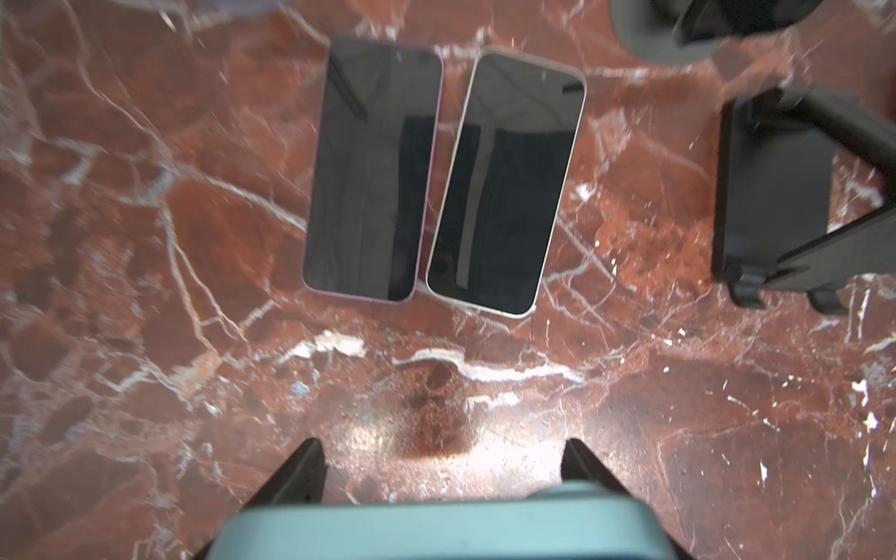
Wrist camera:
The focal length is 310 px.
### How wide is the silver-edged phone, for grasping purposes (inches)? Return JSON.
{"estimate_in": 2.8}

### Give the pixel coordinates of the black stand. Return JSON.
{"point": [770, 194]}

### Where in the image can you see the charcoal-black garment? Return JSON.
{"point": null}

